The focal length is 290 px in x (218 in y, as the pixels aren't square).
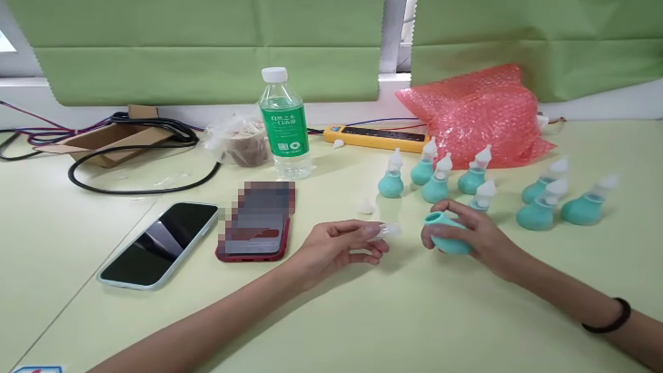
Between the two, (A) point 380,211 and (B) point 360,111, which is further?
(B) point 360,111

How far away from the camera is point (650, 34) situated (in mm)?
565

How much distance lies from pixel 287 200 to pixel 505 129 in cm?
40.0

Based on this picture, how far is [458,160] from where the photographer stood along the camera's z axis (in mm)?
498

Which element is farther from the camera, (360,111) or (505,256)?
(360,111)

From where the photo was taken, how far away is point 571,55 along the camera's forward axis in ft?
1.83

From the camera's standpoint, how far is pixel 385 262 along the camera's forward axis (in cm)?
35.1

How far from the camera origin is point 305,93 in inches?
23.05

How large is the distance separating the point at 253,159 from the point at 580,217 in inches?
19.27

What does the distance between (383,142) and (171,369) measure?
47.4 centimetres

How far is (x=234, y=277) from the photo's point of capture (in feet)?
1.08

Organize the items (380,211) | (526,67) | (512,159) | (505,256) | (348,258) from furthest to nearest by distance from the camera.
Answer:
1. (526,67)
2. (512,159)
3. (380,211)
4. (348,258)
5. (505,256)

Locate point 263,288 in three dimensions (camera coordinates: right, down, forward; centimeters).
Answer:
(-6.1, 11.9, 27.5)

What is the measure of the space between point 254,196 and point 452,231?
0.27 metres

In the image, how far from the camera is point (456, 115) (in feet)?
1.63

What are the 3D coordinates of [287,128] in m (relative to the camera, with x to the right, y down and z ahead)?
(-0.063, -0.110, 0.398)

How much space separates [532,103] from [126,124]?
816 millimetres

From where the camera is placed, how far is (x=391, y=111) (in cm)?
64.6

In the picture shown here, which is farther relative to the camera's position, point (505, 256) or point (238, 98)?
point (238, 98)

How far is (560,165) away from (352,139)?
0.33 m

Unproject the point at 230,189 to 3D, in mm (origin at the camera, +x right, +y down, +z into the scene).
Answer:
(-157, 5, 455)

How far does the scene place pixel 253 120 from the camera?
45.6 centimetres

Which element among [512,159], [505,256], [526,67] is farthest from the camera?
[526,67]
